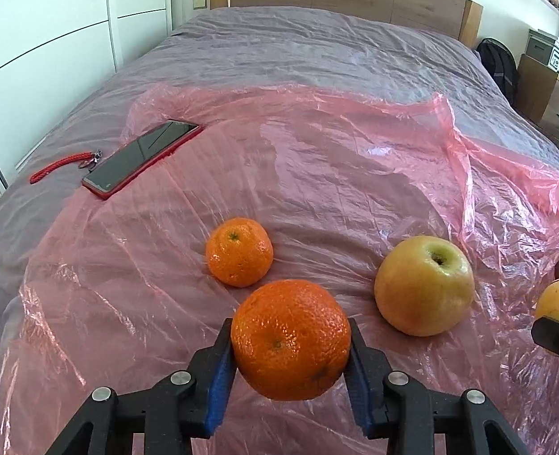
The spot at <178, 50> lies at roughly 66.5 cm from the camera.
The distance from the spot at <330, 313> to the spot at <178, 50> is 87.3 cm.
The spot at <200, 415> lies at roughly 6.0 cm from the camera.
The spot at <316, 437> lies at roughly 11.3 cm from the camera.
